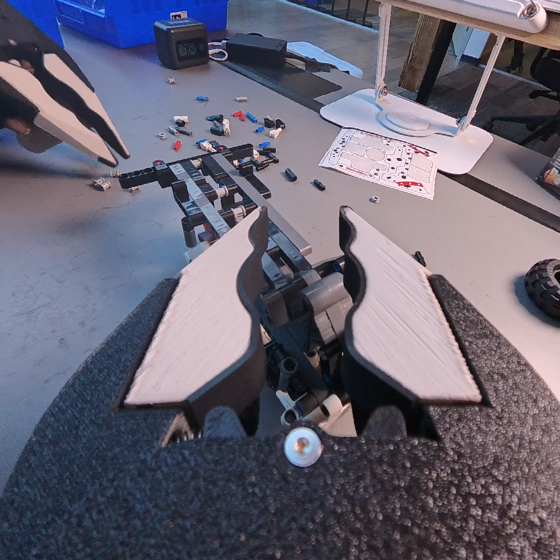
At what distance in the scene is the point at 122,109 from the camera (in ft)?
1.340

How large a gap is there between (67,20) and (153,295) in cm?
75.5

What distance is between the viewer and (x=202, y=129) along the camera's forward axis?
0.390 m

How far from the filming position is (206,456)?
0.055 metres

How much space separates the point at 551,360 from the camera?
0.220m

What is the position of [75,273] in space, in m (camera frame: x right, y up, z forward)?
(-0.149, 0.007, 0.250)

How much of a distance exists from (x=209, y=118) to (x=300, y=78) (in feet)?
0.744

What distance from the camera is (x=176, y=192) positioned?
0.207 metres

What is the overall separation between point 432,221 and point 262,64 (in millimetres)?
456

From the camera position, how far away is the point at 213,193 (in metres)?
0.209

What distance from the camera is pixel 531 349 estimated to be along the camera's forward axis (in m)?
0.225

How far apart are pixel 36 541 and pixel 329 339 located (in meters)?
0.106

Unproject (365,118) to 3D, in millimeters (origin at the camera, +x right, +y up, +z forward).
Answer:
(126, 238, 431)

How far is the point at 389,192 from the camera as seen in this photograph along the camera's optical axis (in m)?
0.333

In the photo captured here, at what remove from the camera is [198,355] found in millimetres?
75

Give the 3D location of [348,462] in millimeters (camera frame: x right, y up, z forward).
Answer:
(11, -28, 53)

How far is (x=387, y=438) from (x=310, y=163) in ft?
1.132
